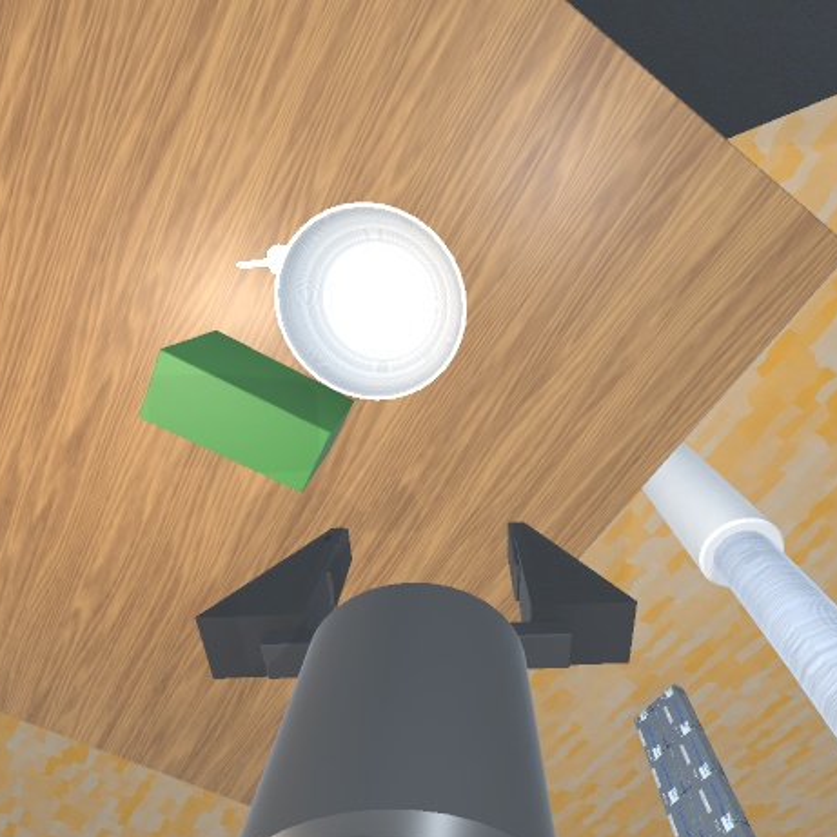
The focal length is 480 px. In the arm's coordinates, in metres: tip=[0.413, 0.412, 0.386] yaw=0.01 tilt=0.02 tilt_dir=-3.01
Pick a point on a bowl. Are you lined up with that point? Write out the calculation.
Bowl: pixel (371, 300)
Where the gripper would land: (451, 366)
Gap right in the image ≈ -0.069 m
Gap up in the image ≈ 0.064 m
Image right, in the arm's axes = (cos(yaw), sin(yaw)) = (cos(0.01), sin(0.01)) = (1.000, 0.010)
Image up, in the arm's axes = (-sin(yaw), cos(yaw)) = (-0.010, 1.000)
Move = gap right × image right + gap up × image up = -0.069 × (1.000, 0.010) + 0.064 × (-0.010, 1.000) = (-0.070, 0.063) m
New position = tip + move = (0.413, 0.412) + (-0.070, 0.063) = (0.343, 0.475) m
Length of the move = √((-0.070)² + 0.063²) = 0.094 m
Lined up (within 0.02 m)? 0.094 ≥ 0.02, so no
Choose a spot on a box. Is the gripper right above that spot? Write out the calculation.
Box: pixel (246, 407)
Where the gripper would land: (451, 366)
Gap right in the image ≈ -0.161 m
Gap up in the image ≈ -0.007 m
Image right, in the arm's axes = (cos(yaw), sin(yaw)) = (cos(0.01), sin(0.01)) = (1.000, 0.010)
Image up, in the arm's axes = (-sin(yaw), cos(yaw)) = (-0.010, 1.000)
Move = gap right × image right + gap up × image up = -0.161 × (1.000, 0.010) + (-0.007) × (-0.010, 1.000) = (-0.161, -0.009) m
New position = tip + move = (0.413, 0.412) + (-0.161, -0.009) = (0.252, 0.403) m
Length of the move = √((-0.161)² + (-0.009)²) = 0.161 m
Lined up (within 0.02 m)? 0.161 ≥ 0.02, so no
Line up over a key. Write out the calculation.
Key: pixel (269, 260)
Where the gripper would land: (451, 366)
Gap right in the image ≈ -0.155 m
Gap up in the image ≈ 0.100 m
Image right, in the arm's axes = (cos(yaw), sin(yaw)) = (cos(0.01), sin(0.01)) = (1.000, 0.010)
Image up, in the arm's axes = (-sin(yaw), cos(yaw)) = (-0.010, 1.000)
Move = gap right × image right + gap up × image up = -0.155 × (1.000, 0.010) + 0.100 × (-0.010, 1.000) = (-0.156, 0.098) m
New position = tip + move = (0.413, 0.412) + (-0.156, 0.098) = (0.257, 0.510) m
Length of the move = √((-0.156)² + 0.098²) = 0.184 m
Lined up before moving (within 0.02 m)? 0.184 ≥ 0.02, so no
